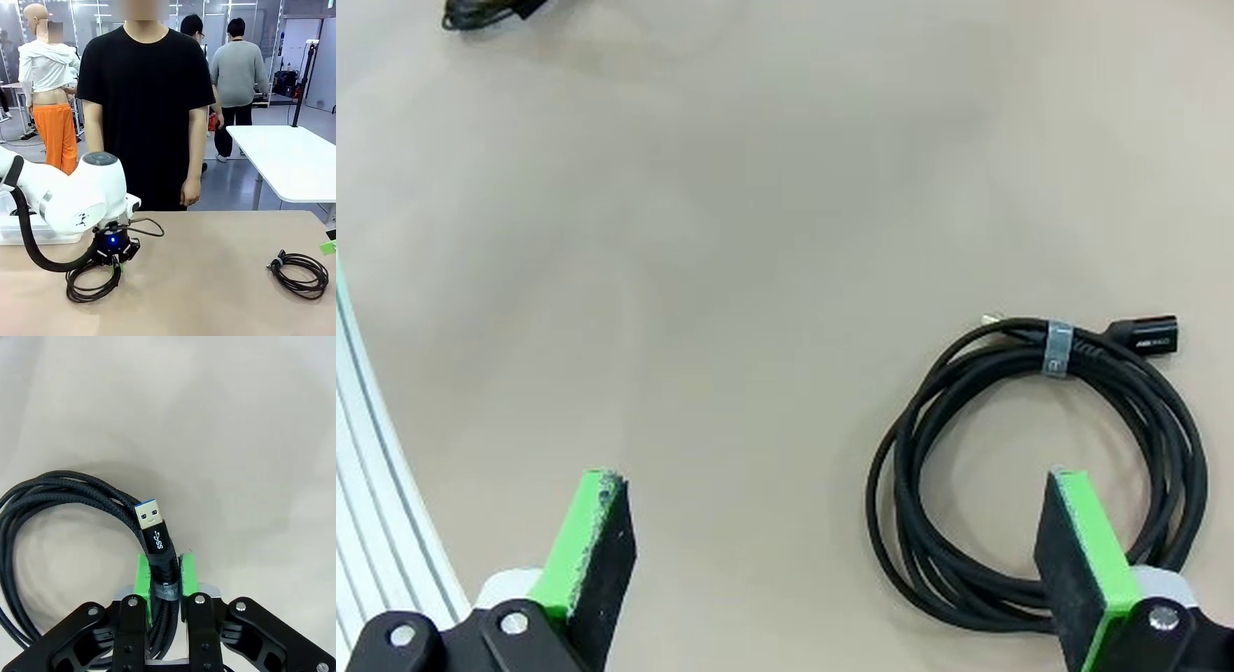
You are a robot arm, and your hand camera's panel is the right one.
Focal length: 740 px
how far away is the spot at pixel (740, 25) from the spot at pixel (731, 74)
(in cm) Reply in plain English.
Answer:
The segment joining the spot at pixel (731, 74) and the spot at pixel (740, 25) has a length of 4.5 cm.
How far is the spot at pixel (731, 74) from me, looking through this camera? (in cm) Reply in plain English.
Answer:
The spot at pixel (731, 74) sits 43.6 cm from the camera.
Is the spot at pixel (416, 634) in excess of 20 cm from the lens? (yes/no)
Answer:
No
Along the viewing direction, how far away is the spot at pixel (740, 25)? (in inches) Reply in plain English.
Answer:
The camera is separated from the spot at pixel (740, 25) by 17.9 in.
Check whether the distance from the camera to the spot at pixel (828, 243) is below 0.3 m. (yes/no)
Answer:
No
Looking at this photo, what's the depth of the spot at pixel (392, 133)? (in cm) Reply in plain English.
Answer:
The camera sees the spot at pixel (392, 133) at a depth of 51.0 cm.
